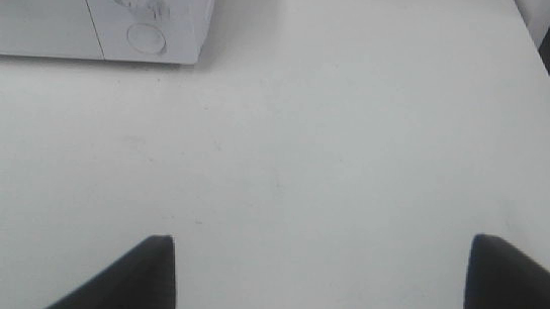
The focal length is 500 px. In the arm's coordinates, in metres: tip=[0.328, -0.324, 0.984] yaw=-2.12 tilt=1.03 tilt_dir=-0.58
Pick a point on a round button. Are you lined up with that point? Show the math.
Round button: at (147, 38)
Where the gripper would land, going straight down: below the image
Gap right in the image ≈ -0.151 m
Gap up in the image ≈ 0.334 m
Image right, in the arm's axes = (cos(yaw), sin(yaw)) = (cos(-2.12), sin(-2.12)) = (-0.522, -0.853)
Image up, in the arm's axes = (-sin(yaw), cos(yaw)) = (0.853, -0.522)
Move = gap right * image right + gap up * image up = -0.151 * (-0.522, -0.853) + 0.334 * (0.853, -0.522) = (0.364, -0.046) m
Target = tip + move = (0.328, -0.324) + (0.364, -0.046) = (0.692, -0.370) m
Length of the move = sqrt(0.364^2 + (-0.046)^2) = 0.367 m
Lined up (within 0.02 m)? 0.367 >= 0.02, so no
